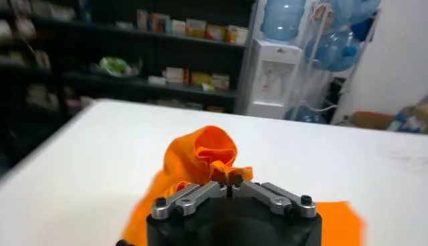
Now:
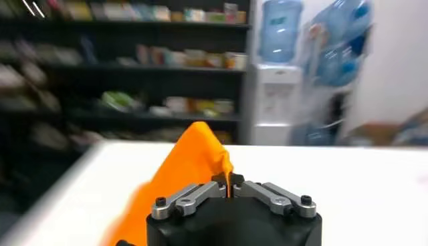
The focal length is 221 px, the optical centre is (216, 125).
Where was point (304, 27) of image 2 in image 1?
[310, 6]
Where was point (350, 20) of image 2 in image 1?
[358, 2]
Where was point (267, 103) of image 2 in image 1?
[265, 81]
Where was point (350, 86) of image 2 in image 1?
[347, 73]
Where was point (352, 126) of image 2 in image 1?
[345, 113]
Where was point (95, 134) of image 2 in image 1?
[90, 99]
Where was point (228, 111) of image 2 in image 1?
[225, 86]
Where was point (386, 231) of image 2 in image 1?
[358, 199]
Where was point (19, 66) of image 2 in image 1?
[13, 21]
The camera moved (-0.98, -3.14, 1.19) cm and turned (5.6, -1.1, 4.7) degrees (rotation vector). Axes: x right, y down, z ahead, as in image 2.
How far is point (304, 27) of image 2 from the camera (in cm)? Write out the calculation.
Same point in image 1: (310, 6)
Lens distortion: small
Corrected for the turn = (310, 6) rotated by (-5.6, 1.1, -4.7) degrees = (302, 25)
Parallax in x = 302 − 304 = -2 px, too small to triangulate
Depth by eye ≈ 175.0 cm
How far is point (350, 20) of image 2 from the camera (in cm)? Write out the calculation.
Same point in image 1: (358, 2)
Lens distortion: small
Corrected for the turn = (358, 2) rotated by (-5.6, 1.1, -4.7) degrees = (347, 17)
Parallax in x = 347 − 350 = -3 px, too small to triangulate
Depth by eye ≈ 134.7 cm
